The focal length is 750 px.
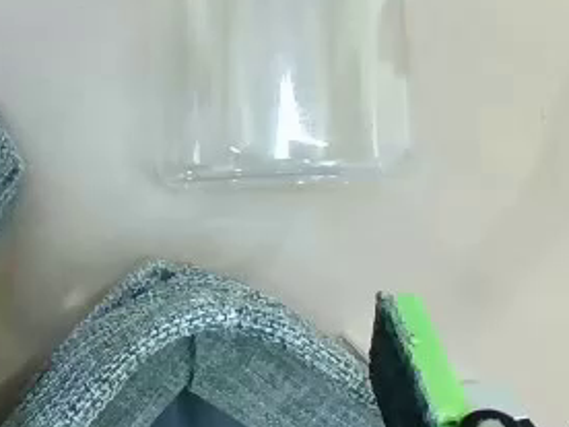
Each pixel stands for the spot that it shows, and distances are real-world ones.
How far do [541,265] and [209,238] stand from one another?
0.146 meters

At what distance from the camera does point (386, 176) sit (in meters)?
0.286

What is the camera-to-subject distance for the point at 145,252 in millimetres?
256

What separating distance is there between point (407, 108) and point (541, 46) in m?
0.076

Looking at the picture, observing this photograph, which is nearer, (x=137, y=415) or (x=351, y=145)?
(x=137, y=415)

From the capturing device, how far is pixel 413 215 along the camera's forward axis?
0.290 metres

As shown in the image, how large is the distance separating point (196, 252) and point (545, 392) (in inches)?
6.62

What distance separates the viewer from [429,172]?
292mm

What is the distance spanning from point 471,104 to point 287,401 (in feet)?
0.457

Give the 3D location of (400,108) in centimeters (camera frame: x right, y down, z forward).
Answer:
(4.6, -4.0, 28.8)

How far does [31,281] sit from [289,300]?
93 millimetres

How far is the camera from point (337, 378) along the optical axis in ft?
0.609

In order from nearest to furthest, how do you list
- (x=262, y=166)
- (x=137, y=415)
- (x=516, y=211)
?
(x=137, y=415) → (x=262, y=166) → (x=516, y=211)

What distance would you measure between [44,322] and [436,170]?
159mm

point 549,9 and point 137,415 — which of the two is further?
point 549,9

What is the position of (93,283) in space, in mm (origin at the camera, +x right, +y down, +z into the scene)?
(-65, 25, 250)

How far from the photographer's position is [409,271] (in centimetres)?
28.9

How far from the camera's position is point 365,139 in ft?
0.916

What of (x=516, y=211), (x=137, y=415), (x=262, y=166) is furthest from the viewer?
(x=516, y=211)

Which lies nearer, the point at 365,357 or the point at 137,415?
the point at 137,415

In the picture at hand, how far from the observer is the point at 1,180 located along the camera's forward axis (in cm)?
15.3

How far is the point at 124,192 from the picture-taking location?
0.254 m

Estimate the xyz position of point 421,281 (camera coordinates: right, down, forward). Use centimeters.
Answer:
(5.4, 2.7, 29.1)
